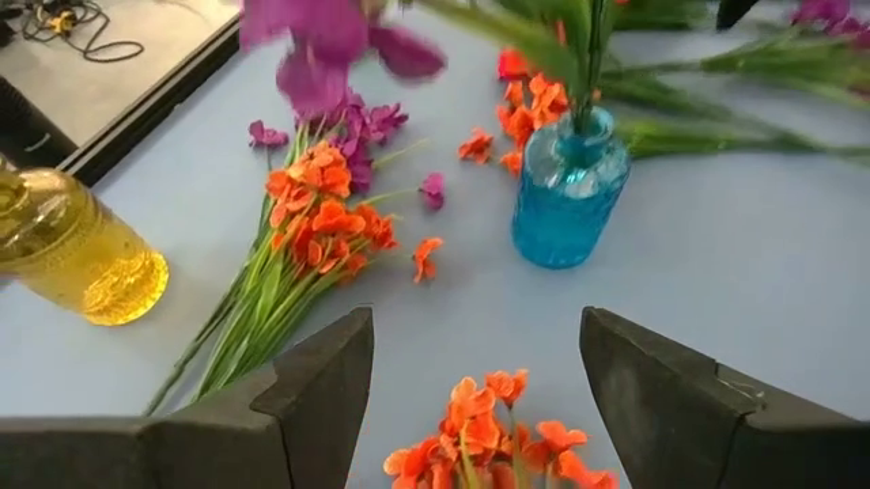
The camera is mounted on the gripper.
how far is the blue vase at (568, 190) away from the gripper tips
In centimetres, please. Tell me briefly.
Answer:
16.4 centimeters away.
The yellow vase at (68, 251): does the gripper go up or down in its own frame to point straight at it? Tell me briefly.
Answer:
Shift down.
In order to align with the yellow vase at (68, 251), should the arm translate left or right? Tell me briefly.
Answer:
Confirmed: left.
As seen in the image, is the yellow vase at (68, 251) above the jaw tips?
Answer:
Yes.
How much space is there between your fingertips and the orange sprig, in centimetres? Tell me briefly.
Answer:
Distance is 15.3 centimeters.
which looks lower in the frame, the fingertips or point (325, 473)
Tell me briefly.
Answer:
In the frame, point (325, 473) appears lower than the fingertips.
